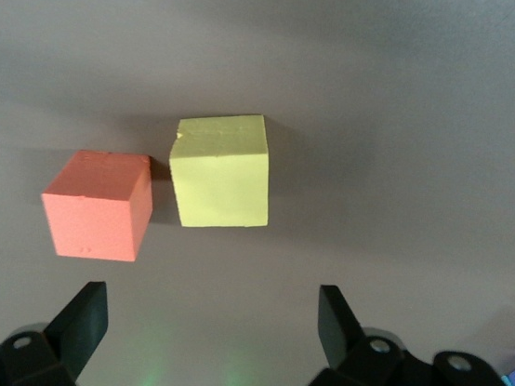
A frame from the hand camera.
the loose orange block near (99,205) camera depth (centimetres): 24.6
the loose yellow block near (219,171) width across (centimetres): 6.2
